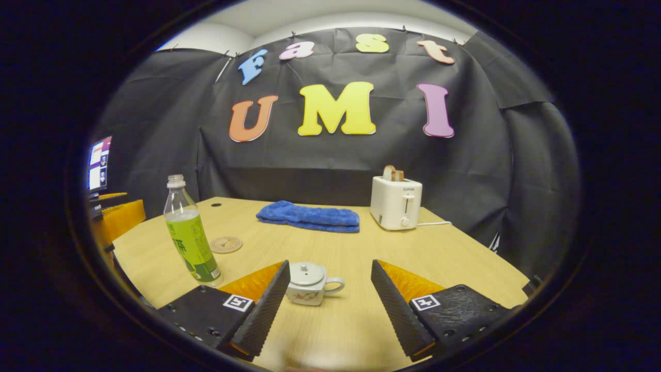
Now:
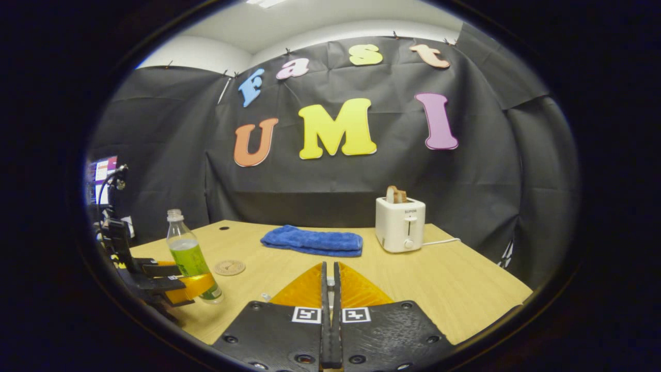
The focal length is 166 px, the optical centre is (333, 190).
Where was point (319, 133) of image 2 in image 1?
[319, 111]
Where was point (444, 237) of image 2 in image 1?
[437, 220]
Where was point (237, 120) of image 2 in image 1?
[234, 97]
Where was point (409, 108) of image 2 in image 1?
[411, 95]
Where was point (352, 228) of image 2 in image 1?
[348, 206]
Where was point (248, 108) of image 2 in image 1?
[247, 85]
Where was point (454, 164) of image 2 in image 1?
[448, 152]
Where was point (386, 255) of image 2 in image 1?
[383, 232]
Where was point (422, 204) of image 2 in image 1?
[419, 184]
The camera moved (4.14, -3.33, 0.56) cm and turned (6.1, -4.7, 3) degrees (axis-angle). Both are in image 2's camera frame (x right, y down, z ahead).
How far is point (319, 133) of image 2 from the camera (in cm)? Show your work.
In image 1: (319, 111)
Lens distortion: too large to triangulate
Depth by eye ~ 72.6 cm
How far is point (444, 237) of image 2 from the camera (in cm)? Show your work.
In image 1: (437, 220)
Lens distortion: too large to triangulate
Depth by eye ~ 46.6 cm
